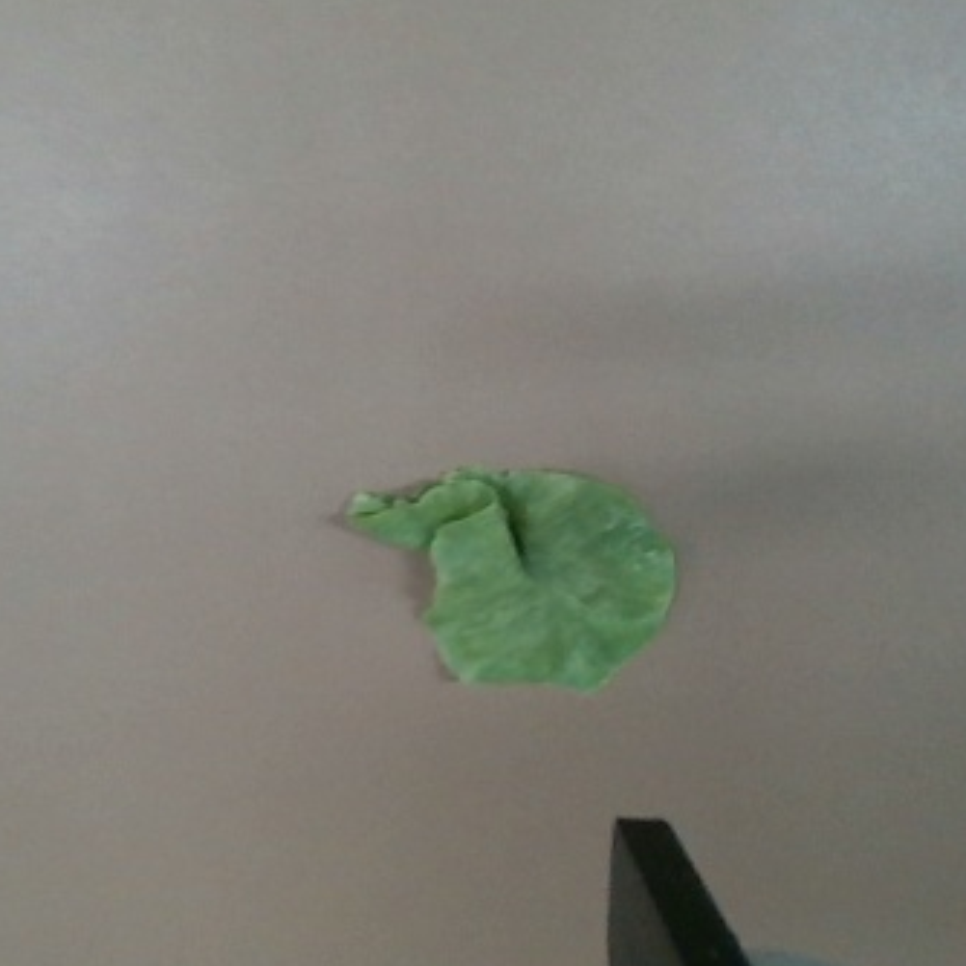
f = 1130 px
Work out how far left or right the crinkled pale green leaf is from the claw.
Right by 0.10 meters.

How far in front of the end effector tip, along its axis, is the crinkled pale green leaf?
Roughly 0.36 meters.

